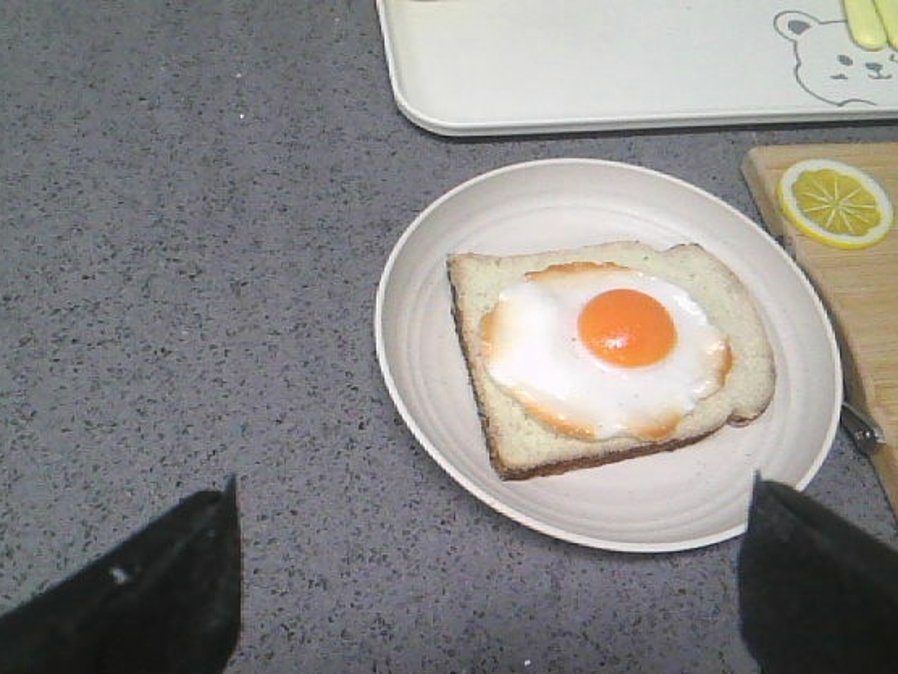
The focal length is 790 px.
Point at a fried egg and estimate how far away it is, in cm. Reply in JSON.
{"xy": [606, 351], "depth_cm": 32.6}
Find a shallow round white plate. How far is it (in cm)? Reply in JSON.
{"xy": [682, 500], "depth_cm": 31.8}
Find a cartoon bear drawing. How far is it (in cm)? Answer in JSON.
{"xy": [843, 73], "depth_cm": 48.7}
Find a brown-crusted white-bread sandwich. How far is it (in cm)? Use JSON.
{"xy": [527, 448], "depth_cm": 30.7}
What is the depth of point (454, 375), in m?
0.339
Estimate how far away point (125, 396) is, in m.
0.318
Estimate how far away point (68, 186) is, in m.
0.374
